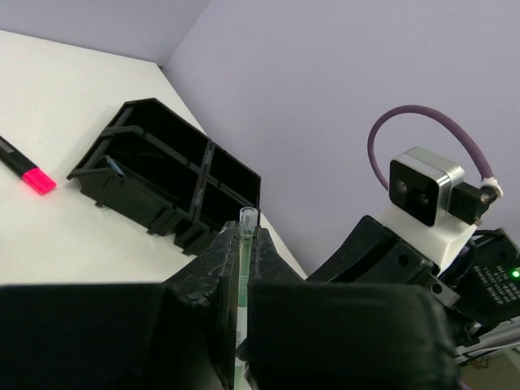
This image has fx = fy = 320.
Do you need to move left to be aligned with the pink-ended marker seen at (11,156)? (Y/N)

Y

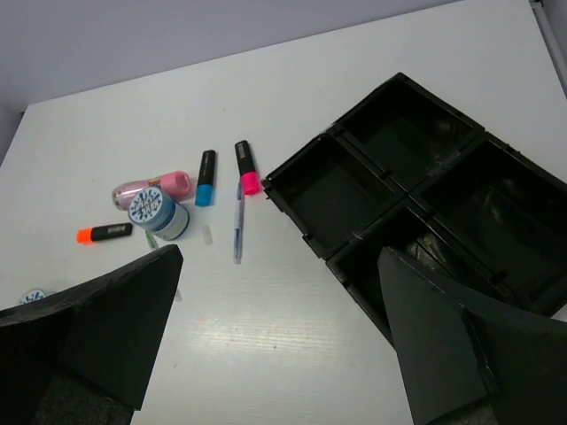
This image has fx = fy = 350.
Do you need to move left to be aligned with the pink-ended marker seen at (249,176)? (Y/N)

Y

